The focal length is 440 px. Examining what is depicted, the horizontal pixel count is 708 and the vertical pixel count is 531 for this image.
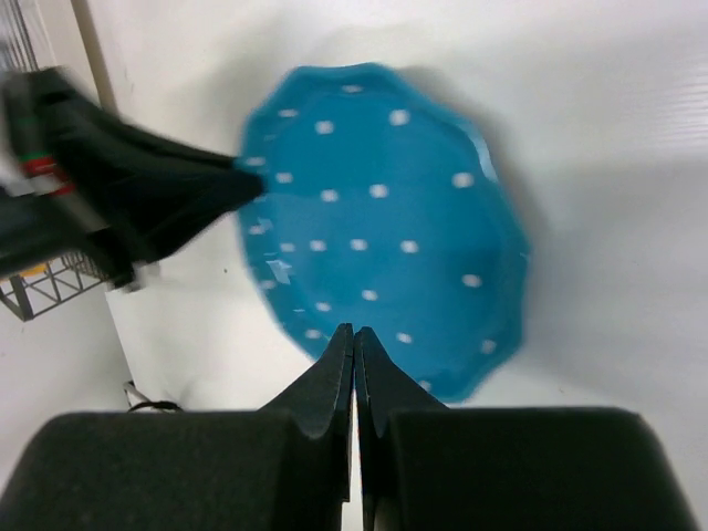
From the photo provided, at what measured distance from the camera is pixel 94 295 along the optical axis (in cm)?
82.7

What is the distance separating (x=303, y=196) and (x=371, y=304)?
7.7 cm

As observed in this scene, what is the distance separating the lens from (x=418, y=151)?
0.209 meters

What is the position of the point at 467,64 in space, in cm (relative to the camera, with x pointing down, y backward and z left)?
(-9.5, -19.9, -4.8)

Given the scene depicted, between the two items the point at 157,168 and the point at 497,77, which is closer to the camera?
the point at 497,77

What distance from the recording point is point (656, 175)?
16.1cm

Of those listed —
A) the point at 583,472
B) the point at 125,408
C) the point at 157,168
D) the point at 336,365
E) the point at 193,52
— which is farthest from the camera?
the point at 125,408

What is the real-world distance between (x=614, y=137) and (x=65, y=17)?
0.560m

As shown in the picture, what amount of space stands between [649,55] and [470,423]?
0.574ft

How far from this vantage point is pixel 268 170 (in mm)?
270

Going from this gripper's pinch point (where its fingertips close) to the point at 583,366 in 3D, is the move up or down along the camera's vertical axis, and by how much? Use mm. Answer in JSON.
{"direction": "down", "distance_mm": 23}

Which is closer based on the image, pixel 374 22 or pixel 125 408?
pixel 374 22

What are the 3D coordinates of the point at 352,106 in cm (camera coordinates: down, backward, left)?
(-8.5, -22.6, 0.5)

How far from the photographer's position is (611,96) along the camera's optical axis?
16.4cm

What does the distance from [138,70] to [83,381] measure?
65.7 cm

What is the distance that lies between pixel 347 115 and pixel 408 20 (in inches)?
2.12

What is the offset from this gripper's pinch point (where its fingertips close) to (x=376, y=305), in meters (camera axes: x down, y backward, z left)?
(-0.001, -0.112, -0.011)

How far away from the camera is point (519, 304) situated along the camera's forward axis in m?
0.202

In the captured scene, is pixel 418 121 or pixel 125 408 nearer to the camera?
pixel 418 121

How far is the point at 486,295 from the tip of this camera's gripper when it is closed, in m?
0.088

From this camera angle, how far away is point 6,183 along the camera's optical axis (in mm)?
193

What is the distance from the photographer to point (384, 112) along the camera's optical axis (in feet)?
0.707

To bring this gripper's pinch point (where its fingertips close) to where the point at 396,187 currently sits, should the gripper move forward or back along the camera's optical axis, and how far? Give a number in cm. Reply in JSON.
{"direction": "forward", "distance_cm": 7.2}

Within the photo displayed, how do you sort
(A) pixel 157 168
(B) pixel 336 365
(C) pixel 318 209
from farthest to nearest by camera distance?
(C) pixel 318 209
(A) pixel 157 168
(B) pixel 336 365

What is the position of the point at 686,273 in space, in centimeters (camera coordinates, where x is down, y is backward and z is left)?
(0.1, -16.3, -12.3)

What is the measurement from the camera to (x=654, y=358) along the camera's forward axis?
0.589ft

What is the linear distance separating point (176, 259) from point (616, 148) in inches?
17.95
